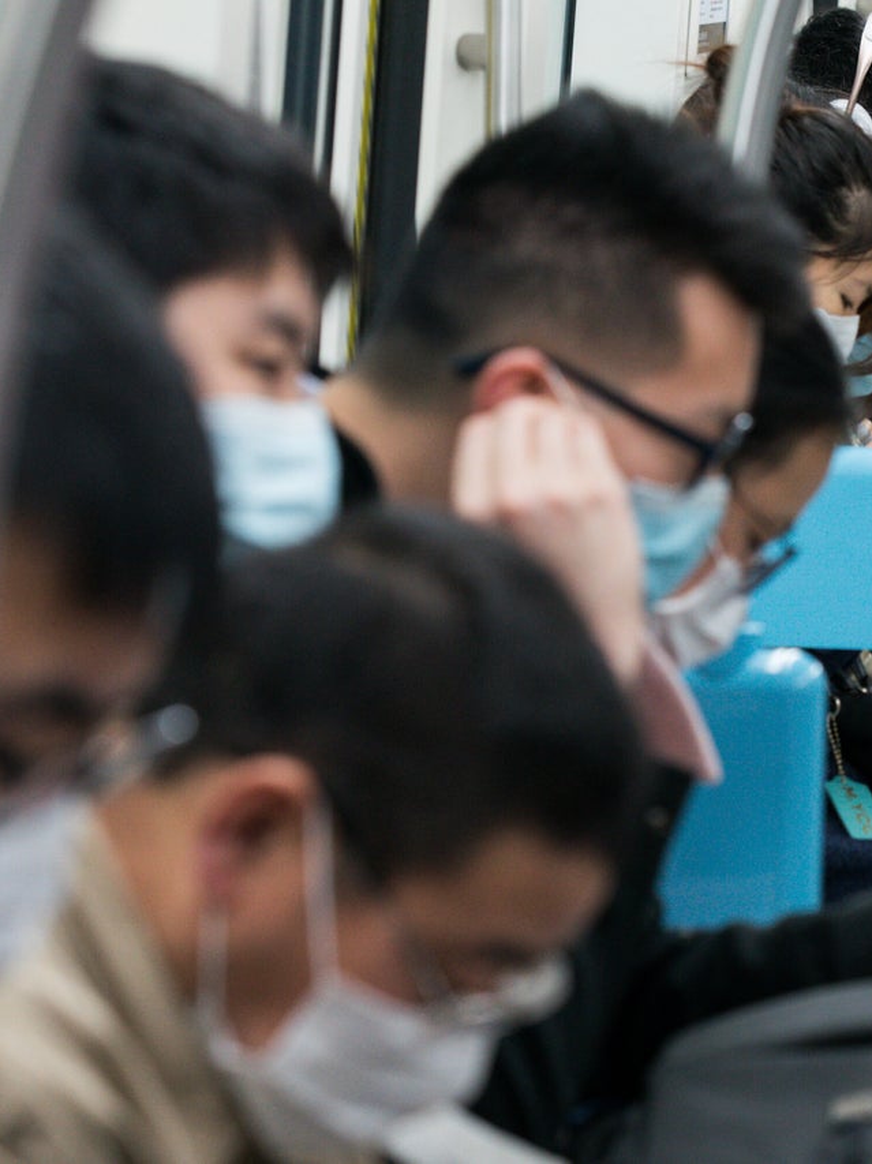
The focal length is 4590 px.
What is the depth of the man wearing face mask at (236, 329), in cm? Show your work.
Endpoints: (95, 56), (313, 535)
True size ≈ 33.1 cm
Size in the image = sqrt((313 - 95)^2 + (535 - 56)^2) = 526 px
Depth = focal length * true size / size in the image = 4590 * 33.1 / 526 = 288.8 cm
